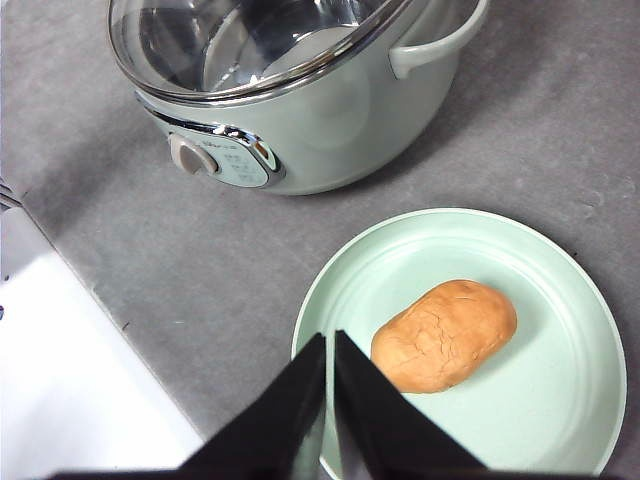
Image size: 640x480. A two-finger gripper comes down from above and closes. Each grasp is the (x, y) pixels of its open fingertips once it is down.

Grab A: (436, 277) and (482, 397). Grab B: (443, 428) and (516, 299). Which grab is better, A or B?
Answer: A

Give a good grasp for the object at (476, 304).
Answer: [[410, 292], [490, 388]]

